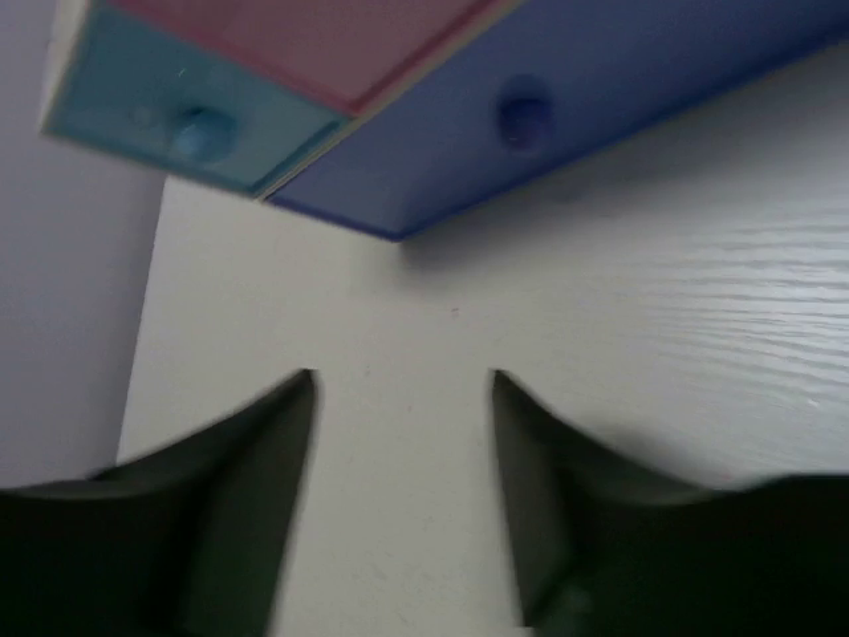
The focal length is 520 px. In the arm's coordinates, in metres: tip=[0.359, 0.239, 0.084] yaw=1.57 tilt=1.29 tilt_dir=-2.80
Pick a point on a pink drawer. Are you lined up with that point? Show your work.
Pink drawer: pixel (340, 52)
Spot straight below the gripper: (555, 402)
Gap right in the picture ≈ 0.007 m (as if seen from straight overhead; perspective puts the point's pixel left of the landing spot)
Gap up in the picture ≈ 0.091 m
Picture right, in the arm's axes = (cos(yaw), sin(yaw)) = (cos(1.57), sin(1.57)) = (0.001, 1.000)
Picture up, in the arm's axes = (-sin(yaw), cos(yaw)) = (-1.000, 0.001)
Move = gap right × picture right + gap up × picture up = 0.007 × (0.001, 1.000) + 0.091 × (-1.000, 0.001) = (-0.091, 0.007) m
Target = tip + move = (0.359, 0.239) + (-0.091, 0.007) = (0.268, 0.246) m
Distance to move = √((-0.091)² + 0.007²) = 0.091 m
Lined up (within 0.02 m)? 0.091 ≥ 0.02, so no
